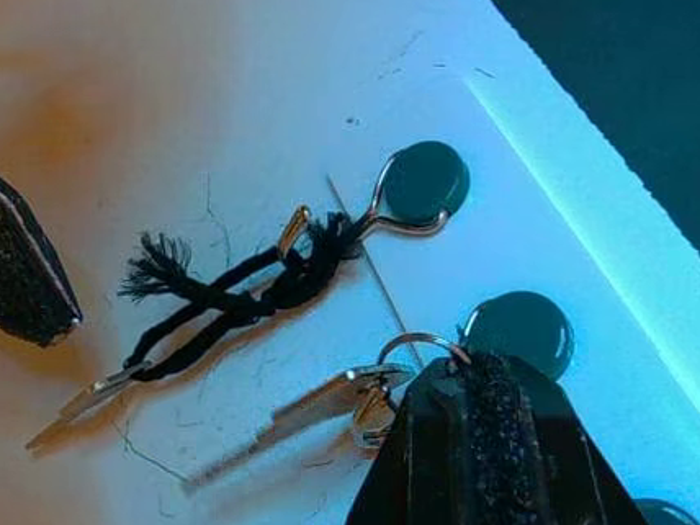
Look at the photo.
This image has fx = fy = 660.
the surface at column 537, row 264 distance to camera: 12 centimeters
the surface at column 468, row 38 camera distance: 16 centimeters
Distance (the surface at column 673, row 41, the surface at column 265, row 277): 10 centimeters
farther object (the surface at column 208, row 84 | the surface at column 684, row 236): the surface at column 208, row 84
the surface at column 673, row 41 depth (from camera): 14 centimeters
